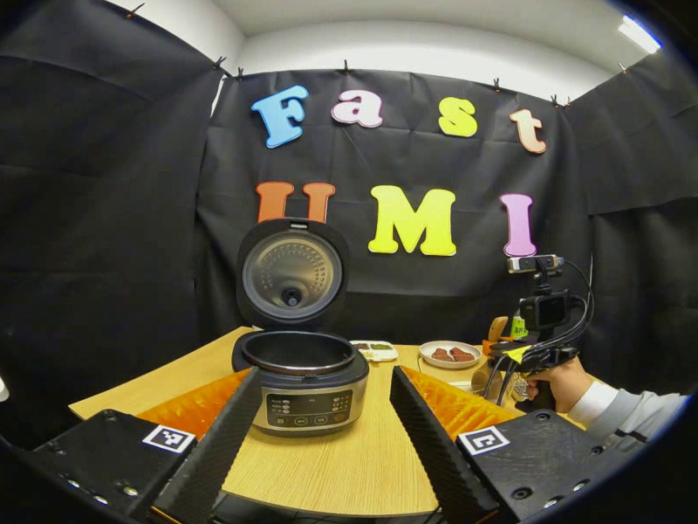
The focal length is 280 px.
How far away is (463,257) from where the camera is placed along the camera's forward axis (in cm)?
97.6

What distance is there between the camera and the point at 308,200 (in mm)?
1001

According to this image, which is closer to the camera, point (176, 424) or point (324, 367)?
point (176, 424)

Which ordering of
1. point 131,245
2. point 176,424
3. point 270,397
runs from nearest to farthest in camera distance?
point 176,424 < point 270,397 < point 131,245

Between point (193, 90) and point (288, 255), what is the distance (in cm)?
97.9

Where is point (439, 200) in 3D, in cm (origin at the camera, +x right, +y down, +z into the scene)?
(34.1, -25.9, 98.5)

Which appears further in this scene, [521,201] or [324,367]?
[521,201]

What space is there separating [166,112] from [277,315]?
93.7 centimetres

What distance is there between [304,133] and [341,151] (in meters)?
0.184

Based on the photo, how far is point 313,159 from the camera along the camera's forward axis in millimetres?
1001

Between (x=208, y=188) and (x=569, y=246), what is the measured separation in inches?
57.51

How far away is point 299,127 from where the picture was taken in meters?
1.001

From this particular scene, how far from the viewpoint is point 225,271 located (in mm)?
1010

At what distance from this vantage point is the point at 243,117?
1001 millimetres

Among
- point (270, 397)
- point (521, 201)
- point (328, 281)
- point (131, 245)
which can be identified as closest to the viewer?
point (270, 397)

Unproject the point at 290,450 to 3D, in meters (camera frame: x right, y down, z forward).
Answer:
(-0.083, 0.320, 0.319)

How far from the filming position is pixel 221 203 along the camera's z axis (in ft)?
3.243

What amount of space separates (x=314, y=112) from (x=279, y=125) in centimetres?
15.9

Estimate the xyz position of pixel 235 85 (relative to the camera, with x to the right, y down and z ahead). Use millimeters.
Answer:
(-532, -950, 987)

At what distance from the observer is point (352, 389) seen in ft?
1.206

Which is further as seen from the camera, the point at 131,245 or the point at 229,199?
the point at 229,199

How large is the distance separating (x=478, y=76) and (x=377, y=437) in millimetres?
1631

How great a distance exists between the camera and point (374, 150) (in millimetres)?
990
